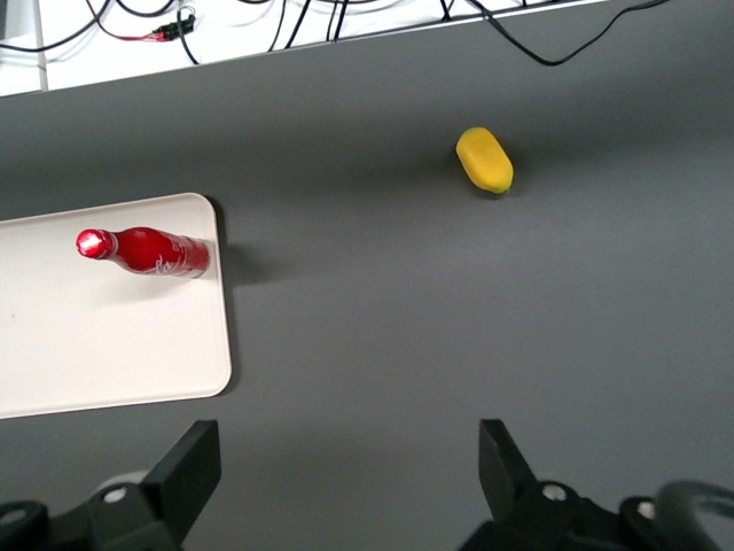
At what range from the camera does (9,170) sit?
24.19 inches

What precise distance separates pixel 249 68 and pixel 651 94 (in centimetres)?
52.2

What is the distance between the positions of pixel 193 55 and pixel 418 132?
12.98 inches

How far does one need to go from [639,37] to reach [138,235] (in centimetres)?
64.4

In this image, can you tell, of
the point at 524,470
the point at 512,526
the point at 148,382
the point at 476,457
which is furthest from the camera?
the point at 148,382

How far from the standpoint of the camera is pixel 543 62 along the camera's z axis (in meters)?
0.563

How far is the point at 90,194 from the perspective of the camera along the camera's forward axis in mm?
603

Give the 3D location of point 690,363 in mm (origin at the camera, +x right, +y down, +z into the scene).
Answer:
(385, 105, 528)

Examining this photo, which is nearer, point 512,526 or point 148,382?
point 512,526

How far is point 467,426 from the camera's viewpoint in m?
0.545

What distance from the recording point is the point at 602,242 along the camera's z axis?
1.786ft

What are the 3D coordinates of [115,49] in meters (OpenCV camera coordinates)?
(-0.361, -0.318, 0.615)

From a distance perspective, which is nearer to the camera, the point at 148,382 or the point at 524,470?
the point at 524,470

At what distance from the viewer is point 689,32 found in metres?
0.550

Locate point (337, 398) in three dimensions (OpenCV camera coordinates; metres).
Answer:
(-0.044, 0.155, 0.560)

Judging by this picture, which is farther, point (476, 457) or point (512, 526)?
point (476, 457)

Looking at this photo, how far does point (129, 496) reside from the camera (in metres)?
0.096

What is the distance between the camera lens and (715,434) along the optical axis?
0.522m

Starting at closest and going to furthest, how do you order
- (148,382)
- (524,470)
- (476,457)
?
(524,470)
(476,457)
(148,382)

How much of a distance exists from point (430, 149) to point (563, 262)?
21.9 centimetres

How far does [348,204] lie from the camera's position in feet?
1.879

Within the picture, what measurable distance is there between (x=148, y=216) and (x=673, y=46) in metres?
0.714

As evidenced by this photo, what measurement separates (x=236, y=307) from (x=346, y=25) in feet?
1.319
